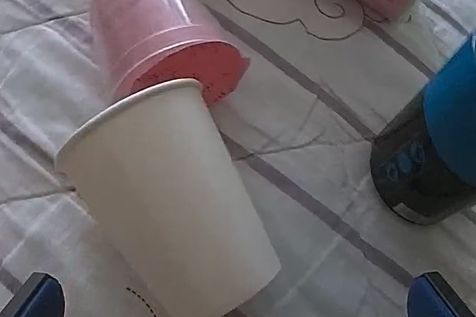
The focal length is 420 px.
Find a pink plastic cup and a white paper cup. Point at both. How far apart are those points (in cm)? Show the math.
Pink plastic cup: at (161, 43), depth ≈ 16.7 cm
White paper cup: at (168, 205), depth ≈ 14.9 cm
Offset in the image plane ≈ 6.5 cm
Depth offset = 16.7 − 14.9 = 1.8 cm
Distance = √(offset in the image plane² + depth offset²) = √(6.5² + 1.8²) = 6.7 cm
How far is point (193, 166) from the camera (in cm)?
15.3
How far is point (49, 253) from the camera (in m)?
0.19
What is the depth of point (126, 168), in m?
0.15
